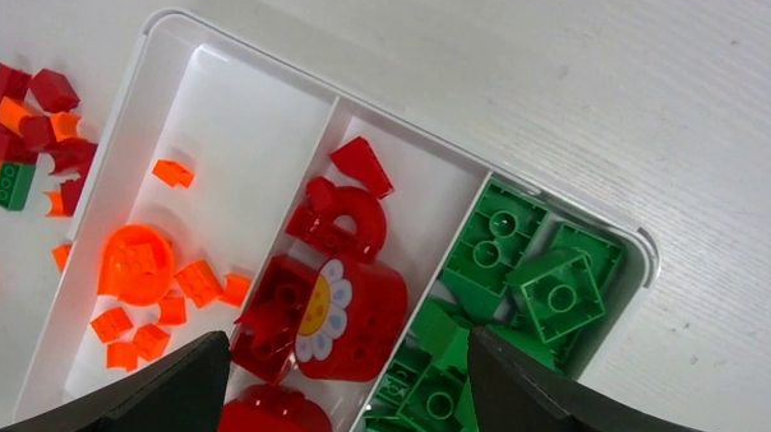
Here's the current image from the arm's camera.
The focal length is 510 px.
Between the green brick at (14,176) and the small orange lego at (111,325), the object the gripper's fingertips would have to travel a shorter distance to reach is the small orange lego.
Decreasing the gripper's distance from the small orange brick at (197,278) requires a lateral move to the left.
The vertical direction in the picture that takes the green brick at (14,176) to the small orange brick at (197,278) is down.
